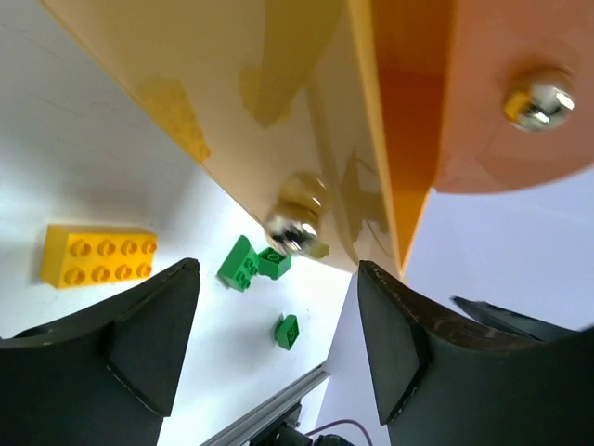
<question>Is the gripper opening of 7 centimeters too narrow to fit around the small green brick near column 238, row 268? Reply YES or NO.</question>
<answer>NO.</answer>
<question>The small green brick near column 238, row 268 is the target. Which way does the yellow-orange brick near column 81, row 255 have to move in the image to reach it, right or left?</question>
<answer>Right.</answer>
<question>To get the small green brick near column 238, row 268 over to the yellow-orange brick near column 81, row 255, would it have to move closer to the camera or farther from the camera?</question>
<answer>Closer.</answer>
